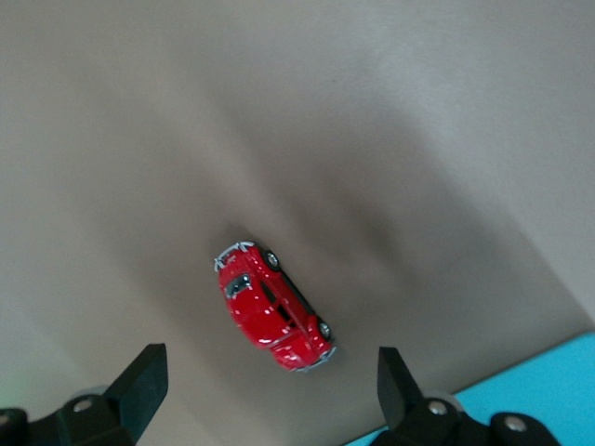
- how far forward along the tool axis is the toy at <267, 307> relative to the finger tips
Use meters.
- About 0.088 m
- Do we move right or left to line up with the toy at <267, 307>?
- Left
